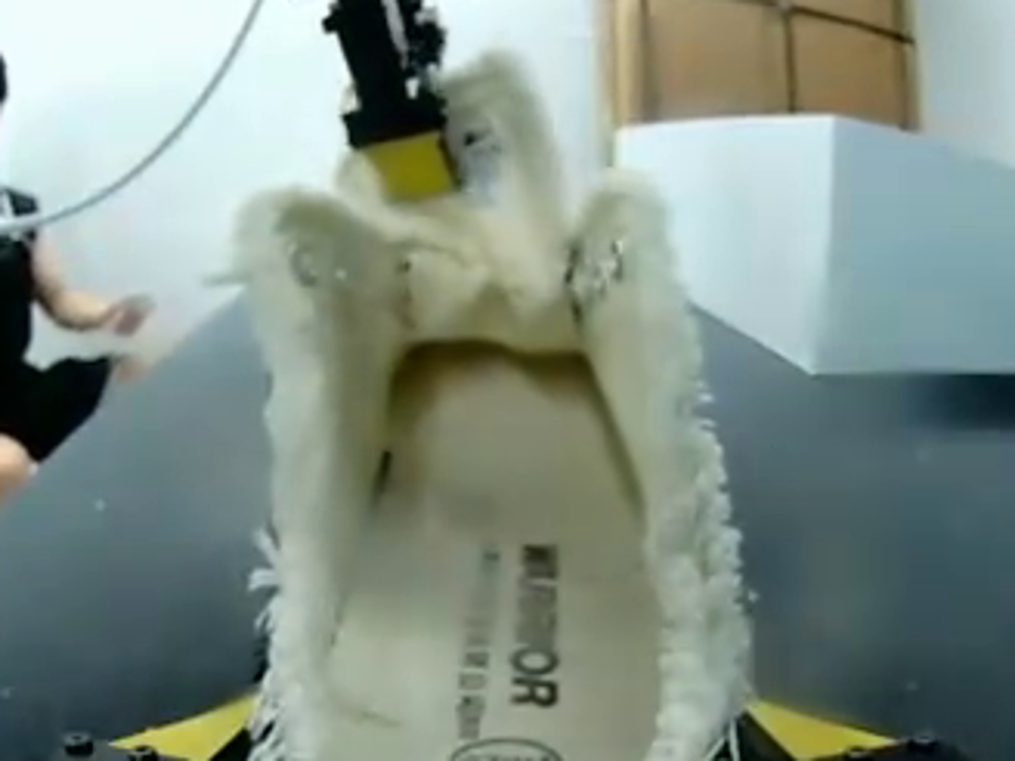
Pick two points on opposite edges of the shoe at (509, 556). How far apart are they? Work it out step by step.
Physical span ≈ 7.6 cm
Edge pixels: (266, 565), (739, 548)
Span in the image = √((739 − 266)² + (565 − 548)²) = 473 px
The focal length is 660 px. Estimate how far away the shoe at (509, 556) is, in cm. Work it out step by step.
Depth = focal length × physical span ÷ span in the image = 660 × 7.6 ÷ 473 = 10.6 cm
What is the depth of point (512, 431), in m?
0.154
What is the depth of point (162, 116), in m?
1.219
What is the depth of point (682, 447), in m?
0.101
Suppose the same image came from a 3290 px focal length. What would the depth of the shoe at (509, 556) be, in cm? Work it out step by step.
Depth = focal length × physical span ÷ span in the image = 3290 × 7.6 ÷ 473 = 52.9 cm
